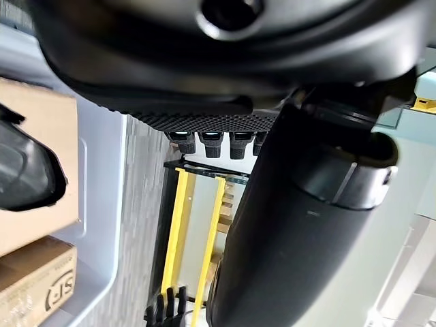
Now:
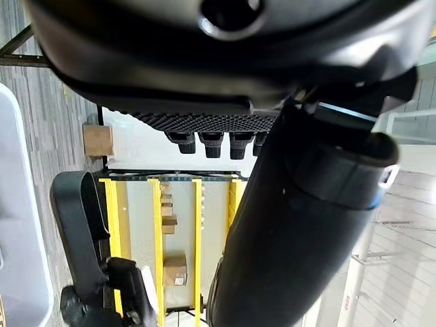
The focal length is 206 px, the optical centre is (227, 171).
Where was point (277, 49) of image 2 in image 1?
on the gripper
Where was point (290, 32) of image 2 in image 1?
on the gripper
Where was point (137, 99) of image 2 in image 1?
on the gripper
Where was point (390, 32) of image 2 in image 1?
on the gripper
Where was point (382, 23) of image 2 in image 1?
on the gripper
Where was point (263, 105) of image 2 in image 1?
on the gripper
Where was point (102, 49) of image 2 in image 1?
on the gripper
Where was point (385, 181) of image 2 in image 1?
on the gripper
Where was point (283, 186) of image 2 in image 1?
on the gripper
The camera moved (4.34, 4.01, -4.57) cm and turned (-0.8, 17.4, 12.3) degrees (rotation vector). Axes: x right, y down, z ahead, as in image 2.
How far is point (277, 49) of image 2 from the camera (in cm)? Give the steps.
Match in image 1: it moves with the camera, so can't triangulate
Depth ~ 4.7 cm
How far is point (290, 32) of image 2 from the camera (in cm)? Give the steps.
Match in image 1: it moves with the camera, so can't triangulate
Depth ~ 4.4 cm
